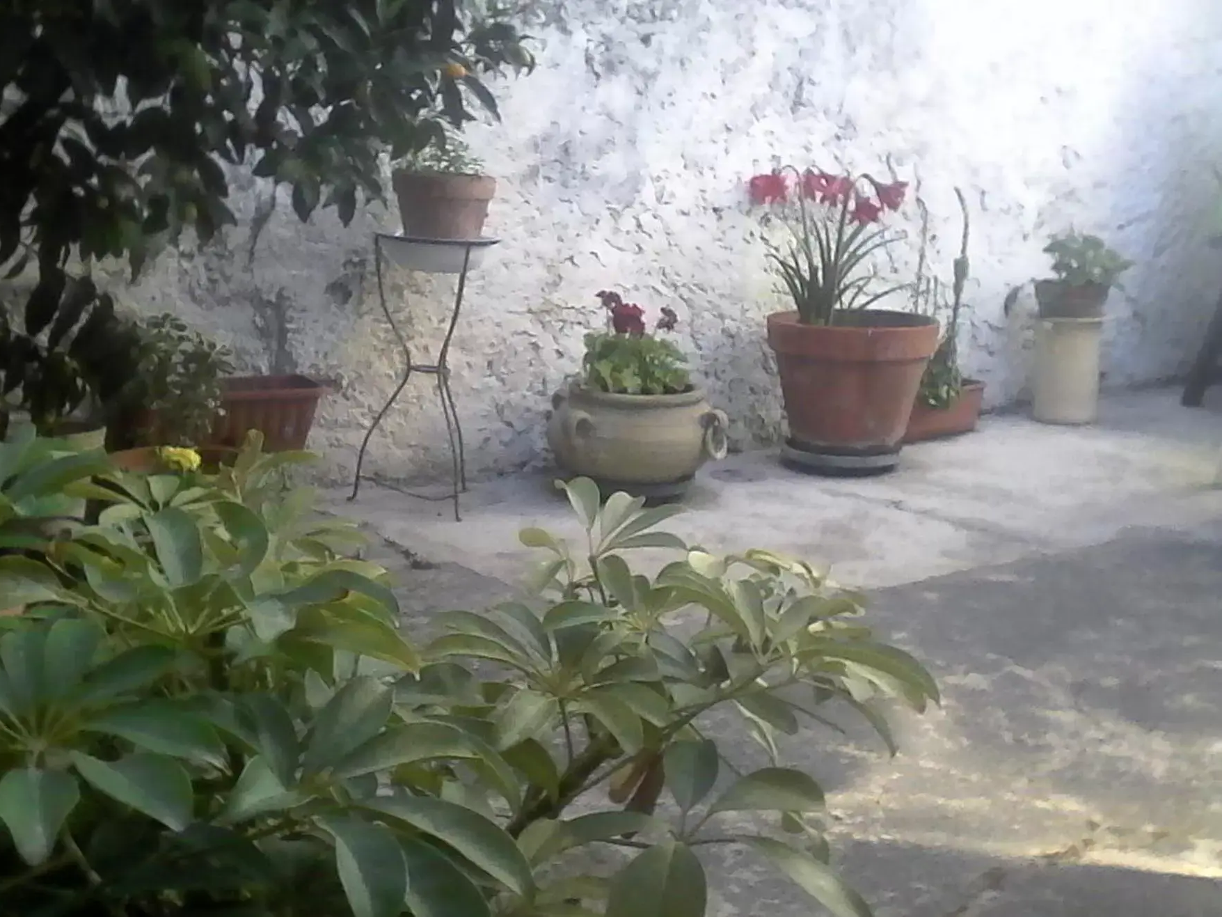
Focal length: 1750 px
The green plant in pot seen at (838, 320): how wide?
0.45 metres
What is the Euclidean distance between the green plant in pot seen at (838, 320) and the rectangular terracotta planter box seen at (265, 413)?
1.87 metres
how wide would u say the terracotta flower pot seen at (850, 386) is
0.45 metres
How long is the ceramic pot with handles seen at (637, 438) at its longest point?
0.45 metres
